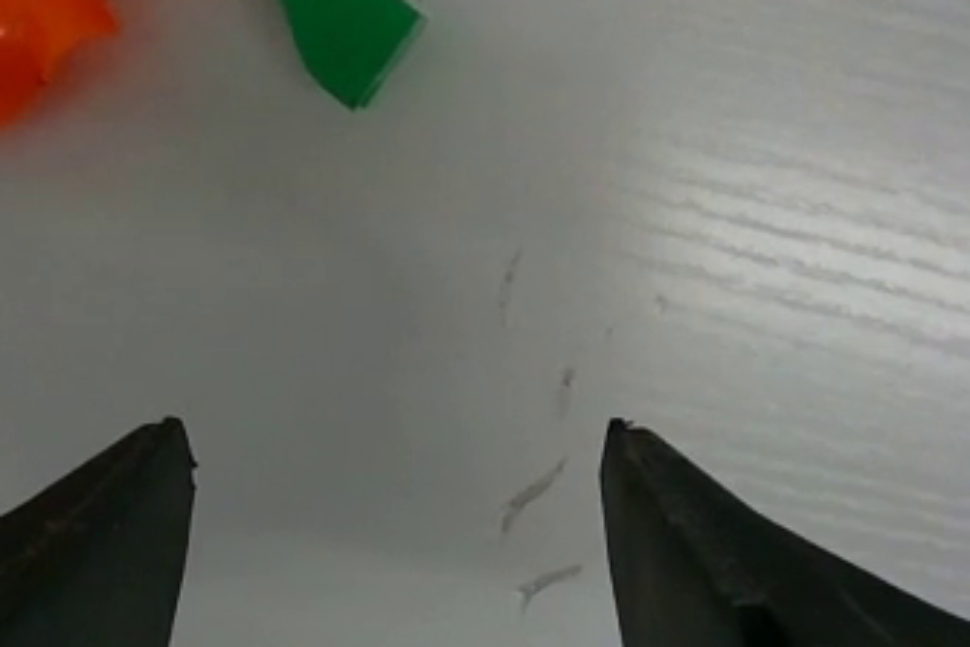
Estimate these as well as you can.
Query: How far past the fingertips, in the pointing direction, is the green lego? Roughly is fine.
Result: 7 cm
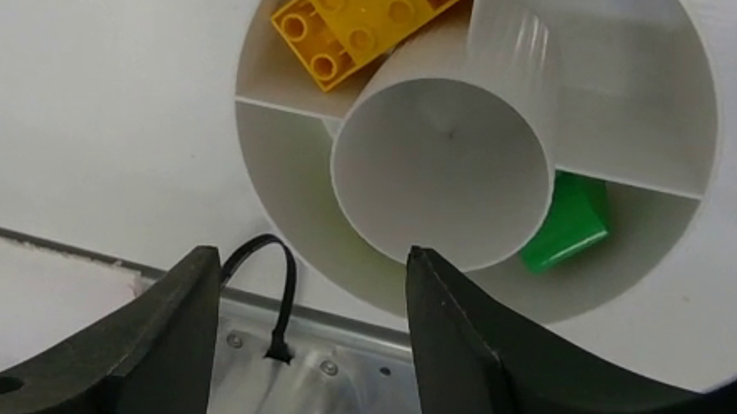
Query: How far past the fingertips, in the pointing direction, is the lime-green brick? Roughly is fine.
Result: 5 cm
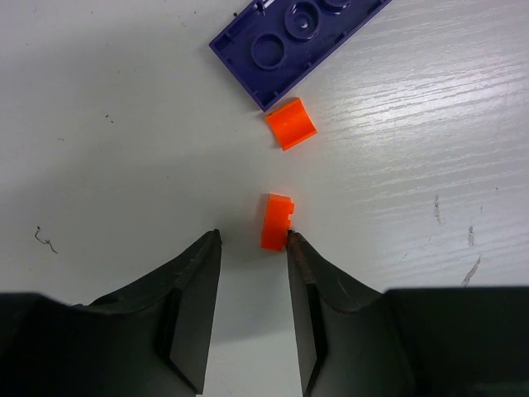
Query: How far past the fingertips, in the pointing direction, is the dark blue lego seen at <278, 39>? Roughly is fine.
Result: 4 cm
